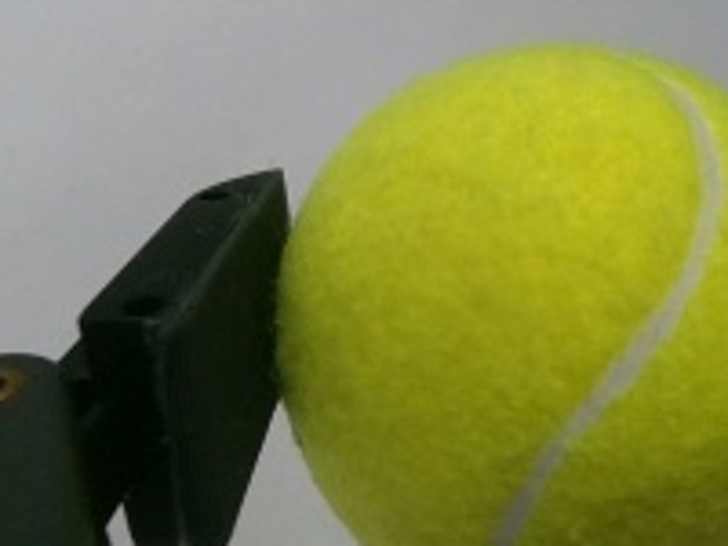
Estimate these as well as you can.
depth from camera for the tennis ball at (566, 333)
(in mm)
I'd estimate 73 millimeters.

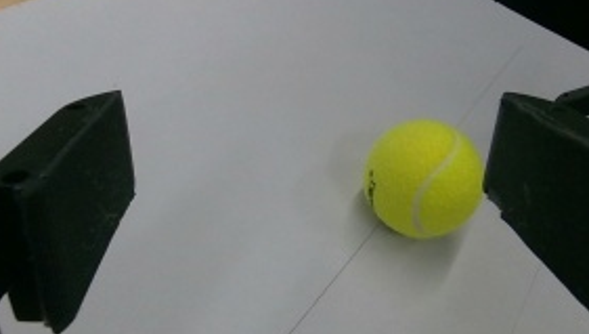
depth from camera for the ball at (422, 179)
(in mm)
I'd estimate 235 millimeters.

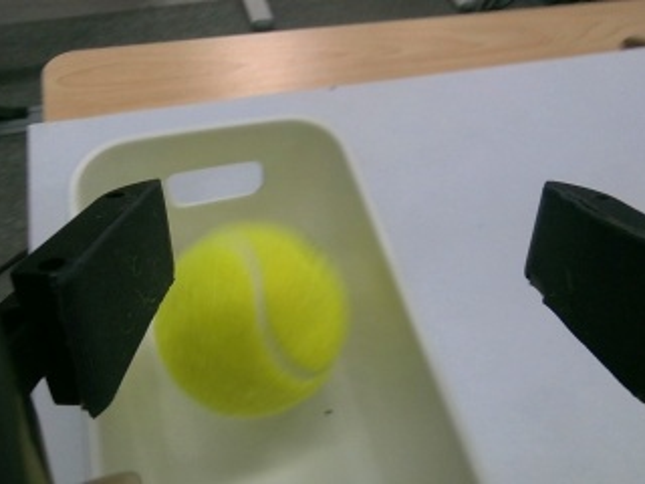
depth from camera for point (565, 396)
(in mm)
I'd estimate 225 millimeters.

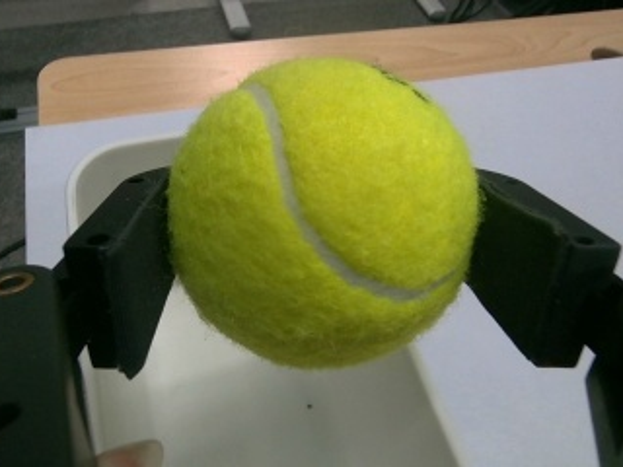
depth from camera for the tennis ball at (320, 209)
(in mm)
I'd estimate 72 millimeters.

